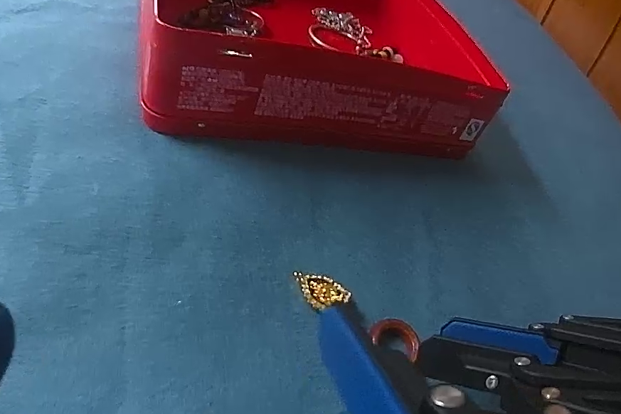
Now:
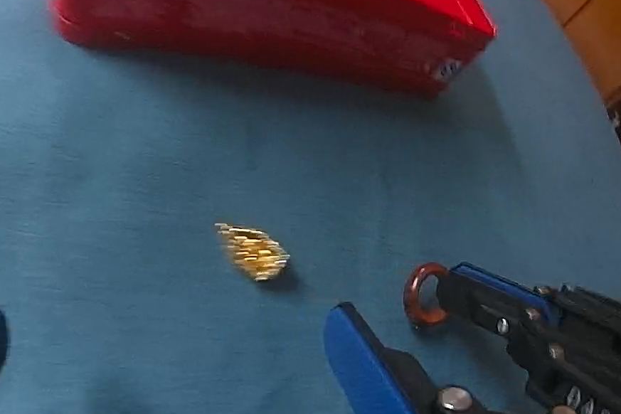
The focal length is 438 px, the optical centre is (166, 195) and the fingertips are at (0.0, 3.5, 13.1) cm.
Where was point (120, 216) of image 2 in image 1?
[211, 270]
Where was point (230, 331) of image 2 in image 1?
[306, 360]
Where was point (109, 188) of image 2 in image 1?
[200, 247]
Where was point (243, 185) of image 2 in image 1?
[310, 242]
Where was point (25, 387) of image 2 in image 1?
[130, 411]
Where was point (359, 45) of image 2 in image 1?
[394, 119]
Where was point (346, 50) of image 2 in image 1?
[383, 124]
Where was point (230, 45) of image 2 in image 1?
[288, 128]
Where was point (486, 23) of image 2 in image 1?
[502, 82]
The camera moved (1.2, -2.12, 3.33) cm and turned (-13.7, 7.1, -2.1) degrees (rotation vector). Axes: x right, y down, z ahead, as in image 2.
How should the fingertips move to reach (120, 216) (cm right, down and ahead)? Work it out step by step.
Match in image 1: (211, 270)
Lens distortion: small
Corrected for the turn = (211, 270) rotated by (13.7, -7.1, 2.1) degrees = (155, 165)
Disparity in y = 165 - 216 = -51 px
Pixels from centre = 165 - 195 = -30 px
Depth = (focal length * move down - pixels from centre * move ahead) / disparity = (438 * (-2.12) - (-30) * 3.33) / (-51) = (-928.56 - (-99.9)) / (-51) = -828.66 / (-51) = 16.2 cm
Right of the camera = (x - centre x) * depth / focal length = (120 - 166) * 16.2 / 438 = -1.7 cm
Down from the camera = (y - centre y) * depth / focal length = (216 - 195) * 16.2 / 438 = 0.8 cm
From the fingertips = (right, down, depth) - fingertips = (-1.7, 0.8, 16.2) - (0.0, 3.5, 13.1) = (-1.7, -2.7, 3.1) cm
Is that point where the fingertips would close? no
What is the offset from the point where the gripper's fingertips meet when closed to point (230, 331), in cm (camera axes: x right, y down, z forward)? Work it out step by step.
Match in image 1: (306, 360)
Lens distortion: too large to triangulate
Depth by eye ~ 15.6 cm
Right of the camera ~ 2.4 cm
Down from the camera ~ 5.0 cm
From the fingertips = (right, down, depth) - fingertips = (2.4, 5.0, 15.6) - (0.0, 3.5, 13.1) = (2.4, 1.5, 2.5) cm
Is that point where the fingertips would close? no
